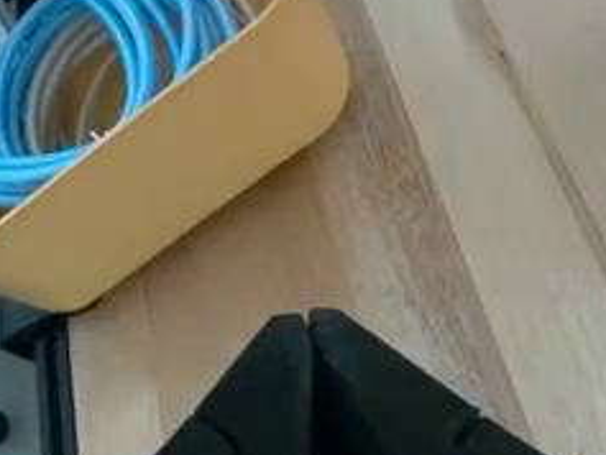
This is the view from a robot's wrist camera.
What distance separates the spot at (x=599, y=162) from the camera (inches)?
12.3 in.
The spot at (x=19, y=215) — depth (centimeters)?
30.1 cm.
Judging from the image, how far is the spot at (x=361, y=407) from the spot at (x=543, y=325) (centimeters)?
23.3 cm.
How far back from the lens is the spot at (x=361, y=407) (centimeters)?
7.7 cm.
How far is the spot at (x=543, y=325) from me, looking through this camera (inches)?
11.7 in.
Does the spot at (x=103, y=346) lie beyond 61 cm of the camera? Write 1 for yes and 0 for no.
0
